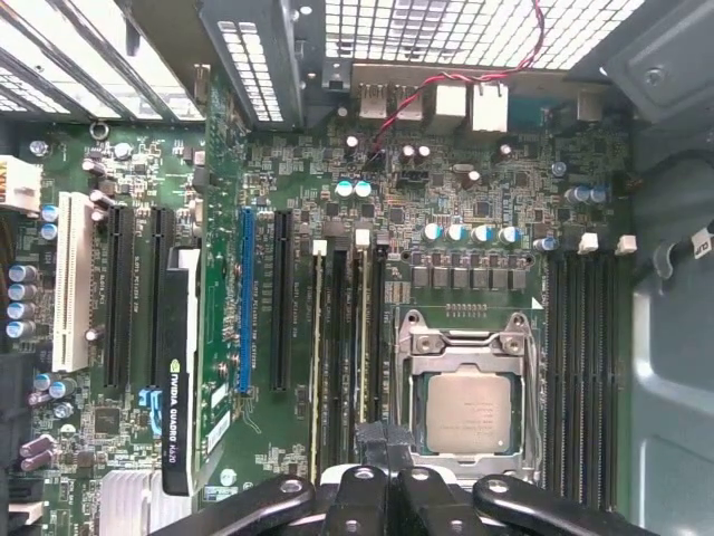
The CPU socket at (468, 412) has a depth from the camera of 0.22 m.
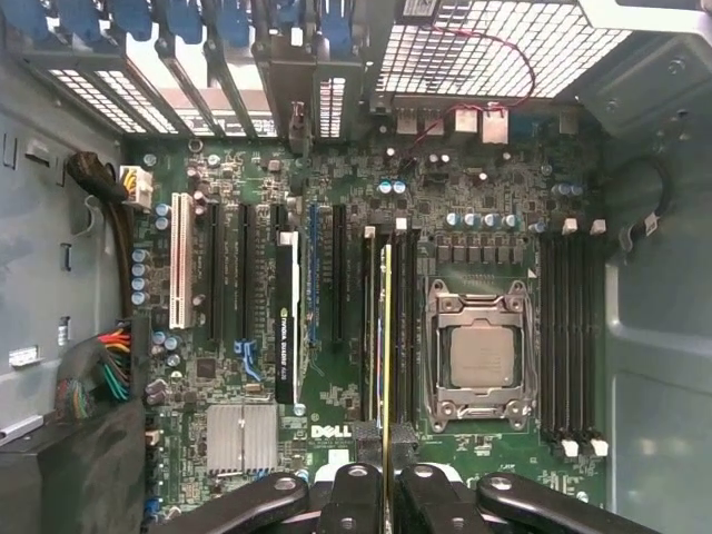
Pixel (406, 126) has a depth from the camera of 0.29 m.
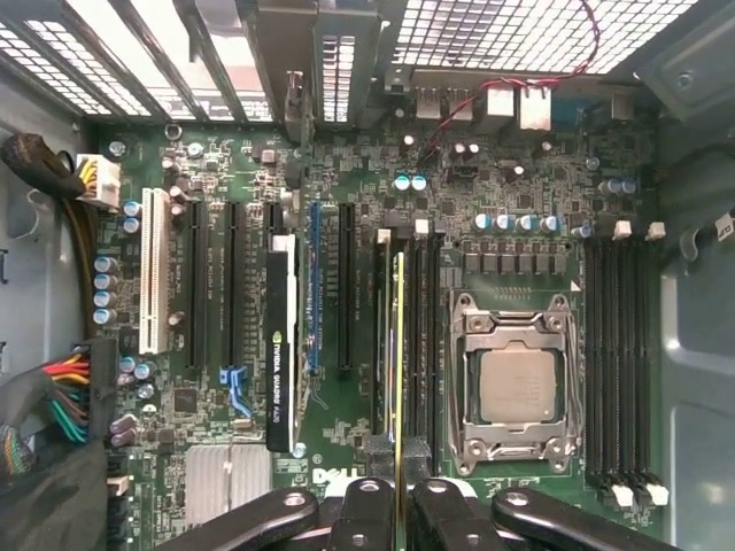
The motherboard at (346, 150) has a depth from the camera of 0.26 m.
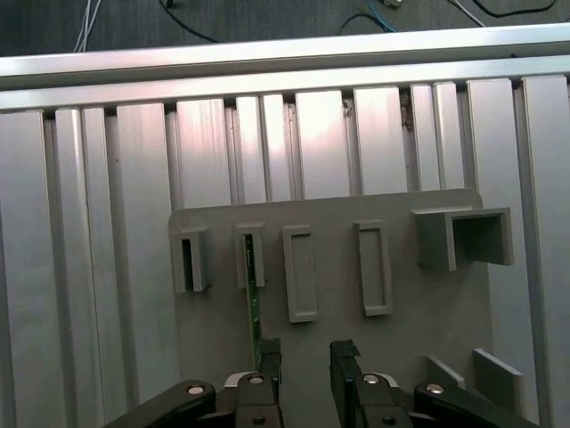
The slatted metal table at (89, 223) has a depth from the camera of 0.23 m.
